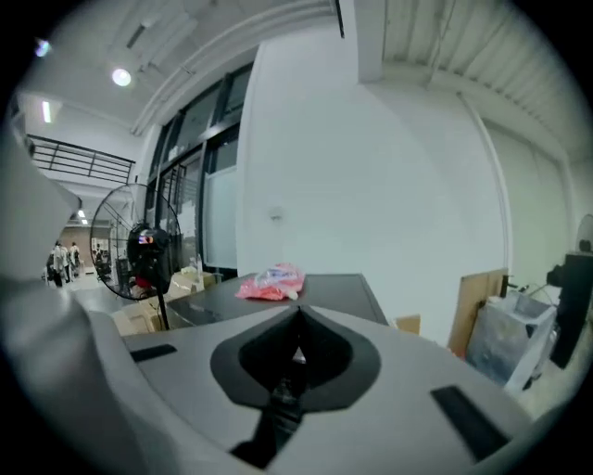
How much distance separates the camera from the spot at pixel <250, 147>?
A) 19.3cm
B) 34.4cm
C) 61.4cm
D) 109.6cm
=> D) 109.6cm
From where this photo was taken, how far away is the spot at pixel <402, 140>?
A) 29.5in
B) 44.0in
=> A) 29.5in
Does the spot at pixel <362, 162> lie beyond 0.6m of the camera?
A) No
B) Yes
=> B) Yes
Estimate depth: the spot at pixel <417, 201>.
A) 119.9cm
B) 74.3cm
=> B) 74.3cm
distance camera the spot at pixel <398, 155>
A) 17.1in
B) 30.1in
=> B) 30.1in
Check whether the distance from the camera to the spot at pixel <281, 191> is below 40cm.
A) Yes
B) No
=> B) No
